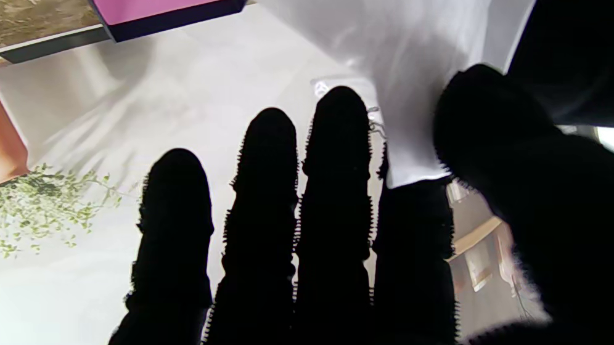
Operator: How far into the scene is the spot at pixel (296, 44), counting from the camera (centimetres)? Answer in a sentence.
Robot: From the viewpoint of this photo, the spot at pixel (296, 44) is 64.5cm away.
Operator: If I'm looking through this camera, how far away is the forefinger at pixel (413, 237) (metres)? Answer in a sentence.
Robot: The forefinger at pixel (413, 237) is at a depth of 0.094m.
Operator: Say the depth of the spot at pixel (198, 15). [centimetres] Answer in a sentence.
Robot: Seen from the camera, the spot at pixel (198, 15) lies at a depth of 33.8cm.
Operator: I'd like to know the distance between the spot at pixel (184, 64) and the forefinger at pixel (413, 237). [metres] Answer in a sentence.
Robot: As the crow flies, the spot at pixel (184, 64) to the forefinger at pixel (413, 237) is 0.575m.
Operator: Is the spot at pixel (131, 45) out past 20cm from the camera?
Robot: Yes.
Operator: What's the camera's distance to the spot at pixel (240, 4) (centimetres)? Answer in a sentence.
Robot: The range from the camera to the spot at pixel (240, 4) is 34.1cm.
